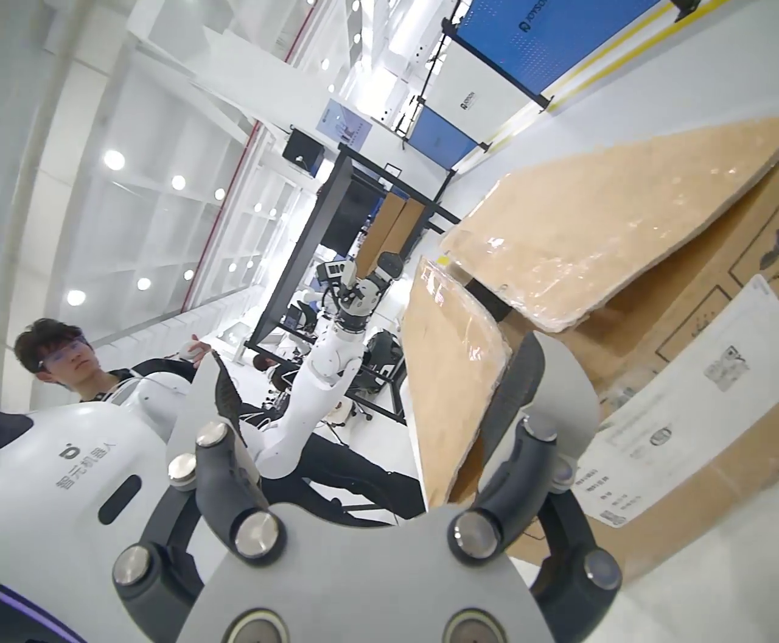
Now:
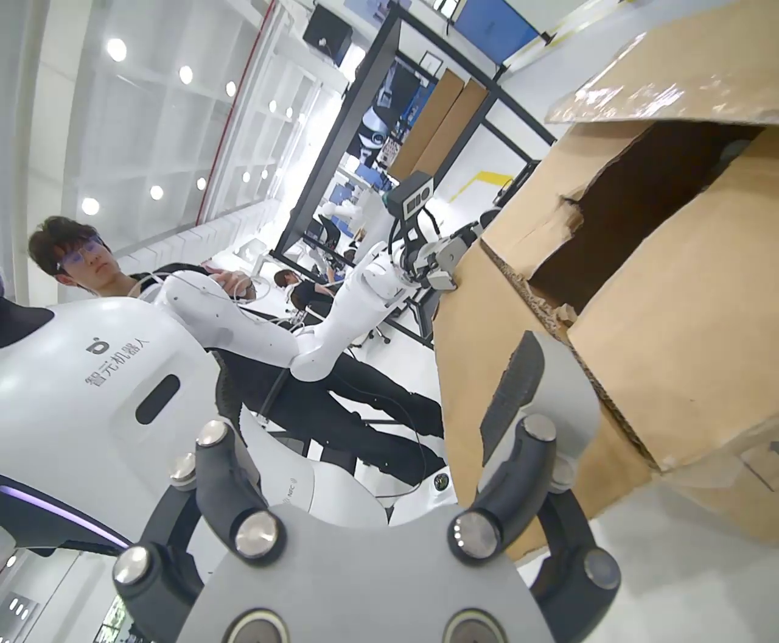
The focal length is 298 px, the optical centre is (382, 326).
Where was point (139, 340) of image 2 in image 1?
[106, 443]
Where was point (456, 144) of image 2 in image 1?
[406, 243]
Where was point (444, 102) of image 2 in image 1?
[392, 212]
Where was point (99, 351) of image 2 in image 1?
[70, 456]
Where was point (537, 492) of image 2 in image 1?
on the gripper
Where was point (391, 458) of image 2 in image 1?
hidden
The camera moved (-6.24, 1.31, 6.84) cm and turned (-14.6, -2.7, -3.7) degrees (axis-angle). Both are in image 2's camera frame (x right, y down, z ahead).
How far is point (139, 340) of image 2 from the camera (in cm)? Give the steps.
Same point in image 1: (106, 443)
Lens distortion: too large to triangulate
Estimated depth: about 33.9 cm
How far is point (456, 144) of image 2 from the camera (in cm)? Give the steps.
Same point in image 1: (406, 243)
Lens distortion: too large to triangulate
Estimated depth: about 81.6 cm
